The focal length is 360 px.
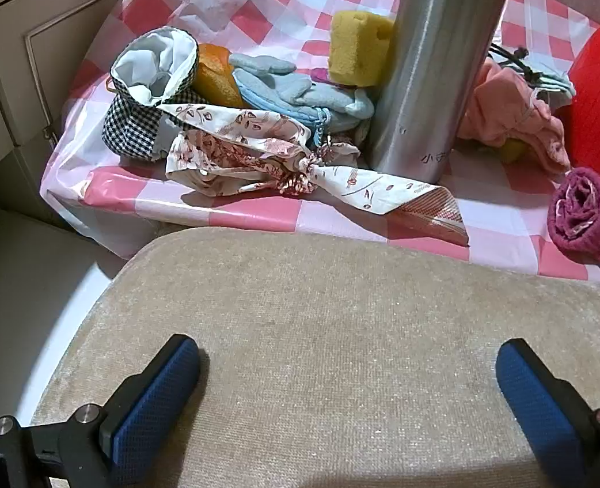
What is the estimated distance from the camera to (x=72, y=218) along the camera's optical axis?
249 mm

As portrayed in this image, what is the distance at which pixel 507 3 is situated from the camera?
0.489 m

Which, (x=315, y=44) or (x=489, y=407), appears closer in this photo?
(x=489, y=407)

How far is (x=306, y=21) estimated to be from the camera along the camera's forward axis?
19.28 inches

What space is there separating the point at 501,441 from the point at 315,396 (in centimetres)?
6.5

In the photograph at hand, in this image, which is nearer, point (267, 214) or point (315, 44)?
point (267, 214)

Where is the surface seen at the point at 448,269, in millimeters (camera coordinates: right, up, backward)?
(77, -14, -174)

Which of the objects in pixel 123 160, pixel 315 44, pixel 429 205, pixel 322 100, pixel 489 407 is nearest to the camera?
pixel 489 407

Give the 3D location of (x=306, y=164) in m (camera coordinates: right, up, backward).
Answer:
(0.004, 0.051, -0.224)

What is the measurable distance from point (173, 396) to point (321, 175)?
0.516 feet

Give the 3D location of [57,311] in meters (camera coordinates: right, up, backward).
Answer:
(-0.240, -0.066, -0.285)

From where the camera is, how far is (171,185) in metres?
0.241

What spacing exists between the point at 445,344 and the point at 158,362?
10.7cm

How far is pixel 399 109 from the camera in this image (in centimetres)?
21.3

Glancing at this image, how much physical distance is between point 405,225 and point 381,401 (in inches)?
5.38

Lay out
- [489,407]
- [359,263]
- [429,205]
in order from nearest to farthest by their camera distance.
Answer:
[489,407], [359,263], [429,205]

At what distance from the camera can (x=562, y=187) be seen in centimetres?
22.3

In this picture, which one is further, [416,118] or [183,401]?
[416,118]

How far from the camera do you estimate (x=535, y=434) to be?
3.00 inches

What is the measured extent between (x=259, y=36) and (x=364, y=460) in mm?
488

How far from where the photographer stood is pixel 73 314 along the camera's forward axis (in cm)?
28.5

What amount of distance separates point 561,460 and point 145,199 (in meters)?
0.258

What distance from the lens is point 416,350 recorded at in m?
0.128
